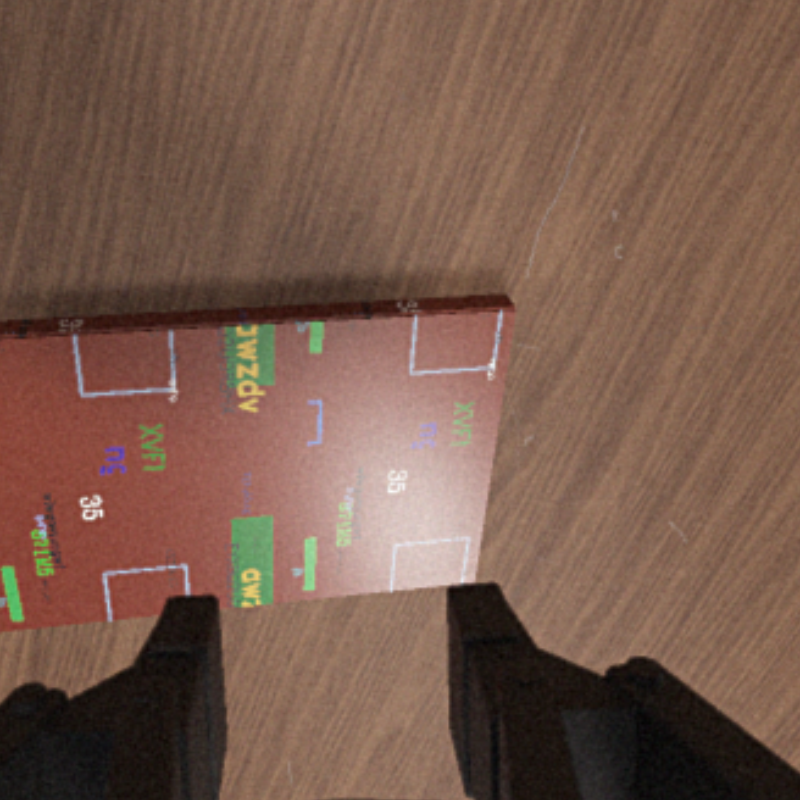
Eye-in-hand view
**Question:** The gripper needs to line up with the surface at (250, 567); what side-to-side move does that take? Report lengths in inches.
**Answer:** Left: 1 inch.

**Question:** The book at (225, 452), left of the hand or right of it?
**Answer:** Left.

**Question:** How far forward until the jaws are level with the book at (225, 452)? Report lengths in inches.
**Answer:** 5 inches.

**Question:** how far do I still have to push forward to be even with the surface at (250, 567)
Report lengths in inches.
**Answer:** 6 inches.

